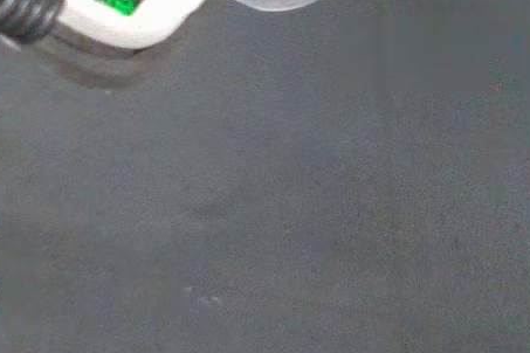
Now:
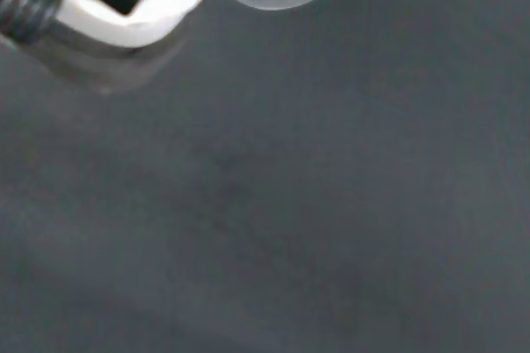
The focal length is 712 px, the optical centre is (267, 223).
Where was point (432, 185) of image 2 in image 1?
[498, 181]
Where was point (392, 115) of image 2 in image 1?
[431, 111]
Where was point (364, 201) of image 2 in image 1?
[406, 219]
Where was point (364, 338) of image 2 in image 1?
out of view
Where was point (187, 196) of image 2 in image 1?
[168, 260]
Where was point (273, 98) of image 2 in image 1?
[271, 126]
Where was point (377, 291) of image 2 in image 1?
[440, 326]
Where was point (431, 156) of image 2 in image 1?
[491, 147]
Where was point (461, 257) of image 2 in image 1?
out of view
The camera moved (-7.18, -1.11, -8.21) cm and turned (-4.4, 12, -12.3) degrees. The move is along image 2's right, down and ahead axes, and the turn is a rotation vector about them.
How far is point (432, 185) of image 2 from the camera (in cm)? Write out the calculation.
Match in image 1: (498, 181)
Lens distortion: small
Corrected for the turn = (498, 181) rotated by (4.4, -12, 12.3) degrees = (352, 162)
Disparity in x = 352 − 432 = -80 px
Pixels from centre = 352 − 267 = 85 px
Depth = (focal length × move right − pixels from centre × move ahead) ÷ disparity = (712 × (-7.18) − 85 × (-8.21)) ÷ (-80) = (-5112.16 − (-697.85)) ÷ (-80) = -4414.31 ÷ (-80) = 55.2 cm
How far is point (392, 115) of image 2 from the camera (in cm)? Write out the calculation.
Match in image 1: (431, 111)
Lens distortion: small
Corrected for the turn = (431, 111) rotated by (4.4, -12, 12.3) degrees = (307, 80)
Disparity in x = 307 − 392 = -85 px
Pixels from centre = 307 − 267 = 40 px
Depth = (focal length × move right − pixels from centre × move ahead) ÷ disparity = (712 × (-7.18) − 40 × (-8.21)) ÷ (-85) = (-5112.16 − (-328.4)) ÷ (-85) = -4783.76 ÷ (-85) = 56.3 cm
